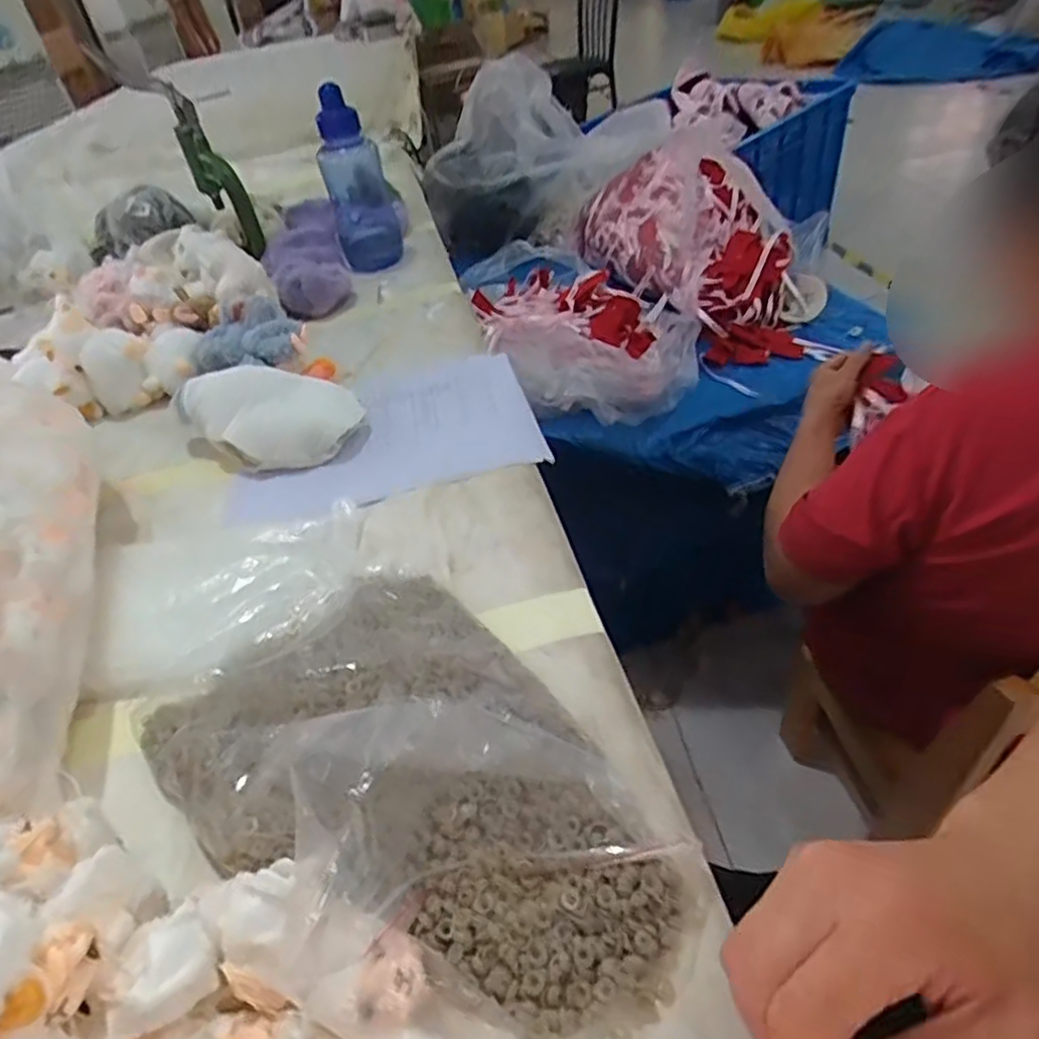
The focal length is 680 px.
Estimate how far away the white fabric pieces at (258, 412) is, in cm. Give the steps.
Endpoints: (175, 395), (350, 437)
True span ≈ 18.5 cm
Span in the image = sqrt((350 - 175)^2 + (437 - 395)^2) = 180 px
Distance = focal length * true span / span in the image = 680 * 18.5 / 180 = 69.9 cm
